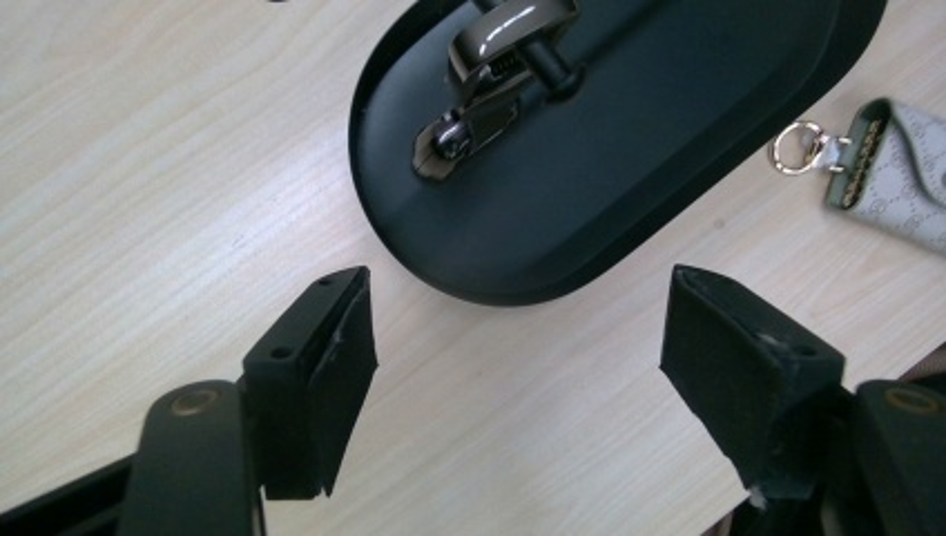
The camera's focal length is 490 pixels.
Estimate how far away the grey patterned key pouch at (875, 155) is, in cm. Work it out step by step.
Real size ≈ 6.0 cm
Opposite edges: (852, 214), (897, 103)
Apparent size = sqrt((897 - 852)^2 + (214 - 103)^2) = 120 px
Depth = focal length * real size / apparent size = 490 * 6.0 / 120 = 24.5 cm
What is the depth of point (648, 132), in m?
0.260
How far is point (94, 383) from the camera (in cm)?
24.2
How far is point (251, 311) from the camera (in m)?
0.247
